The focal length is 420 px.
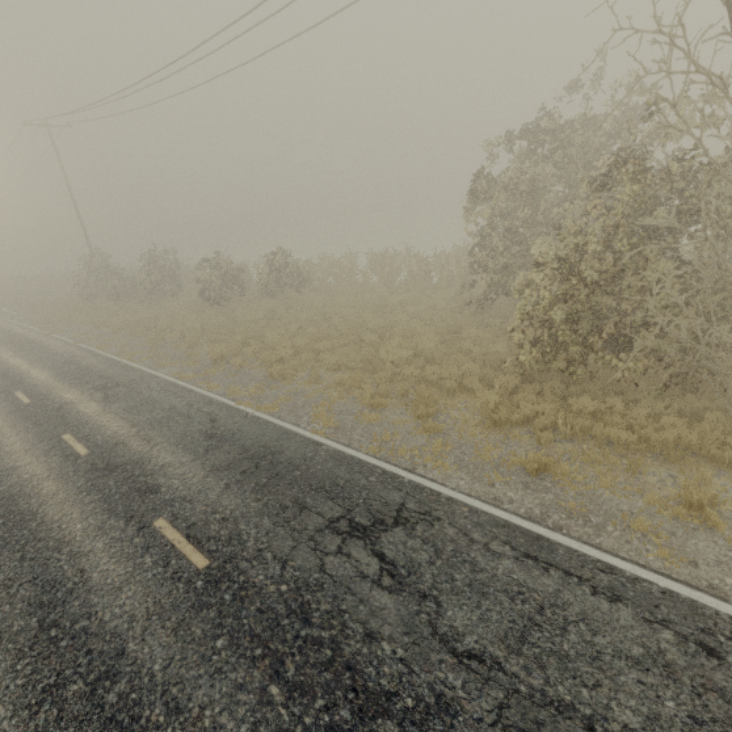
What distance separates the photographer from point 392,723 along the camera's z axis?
13.7 ft

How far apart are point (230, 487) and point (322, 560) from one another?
2866 mm

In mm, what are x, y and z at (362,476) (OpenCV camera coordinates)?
(-74, 2174, 8082)

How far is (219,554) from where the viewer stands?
656 cm

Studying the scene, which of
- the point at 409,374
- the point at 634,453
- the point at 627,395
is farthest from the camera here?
the point at 409,374

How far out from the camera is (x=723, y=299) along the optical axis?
9101mm

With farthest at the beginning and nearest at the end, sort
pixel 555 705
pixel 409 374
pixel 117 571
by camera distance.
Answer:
pixel 409 374 → pixel 117 571 → pixel 555 705

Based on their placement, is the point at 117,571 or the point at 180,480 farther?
the point at 180,480

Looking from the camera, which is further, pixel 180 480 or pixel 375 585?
pixel 180 480

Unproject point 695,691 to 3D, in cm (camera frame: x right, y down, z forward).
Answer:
(333, 330, 420)

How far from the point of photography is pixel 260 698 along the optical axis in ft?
14.8

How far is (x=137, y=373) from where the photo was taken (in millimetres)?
15319

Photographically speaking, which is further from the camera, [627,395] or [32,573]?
[627,395]

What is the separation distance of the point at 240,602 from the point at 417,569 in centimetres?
253

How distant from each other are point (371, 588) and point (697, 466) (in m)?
6.08

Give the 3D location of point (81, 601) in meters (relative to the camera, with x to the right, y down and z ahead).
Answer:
(-4.29, 3.56, 6.03)

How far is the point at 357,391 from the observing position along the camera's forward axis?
35.9ft

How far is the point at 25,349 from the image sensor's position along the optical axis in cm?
2050

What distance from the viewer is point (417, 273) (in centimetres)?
2163
